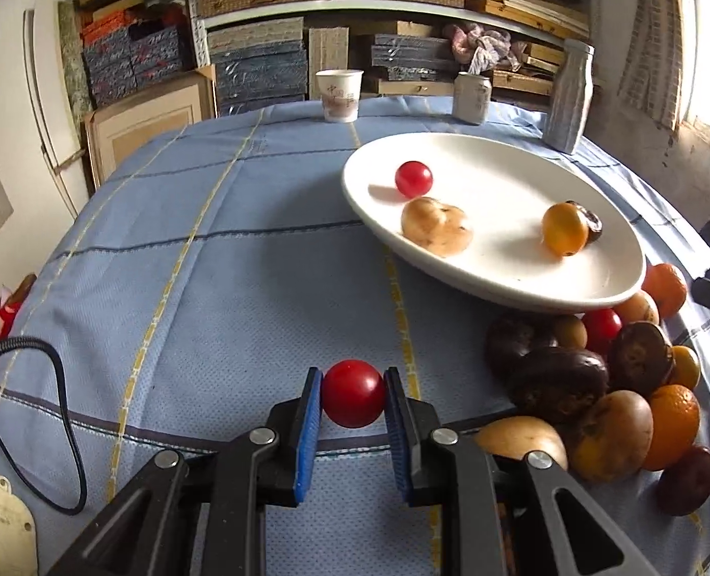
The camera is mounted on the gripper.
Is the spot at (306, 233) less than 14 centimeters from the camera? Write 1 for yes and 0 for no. 0
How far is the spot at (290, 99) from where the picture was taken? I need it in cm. Depth: 114.2 centimeters.
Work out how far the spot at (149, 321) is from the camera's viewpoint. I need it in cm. 17.4 centimeters.
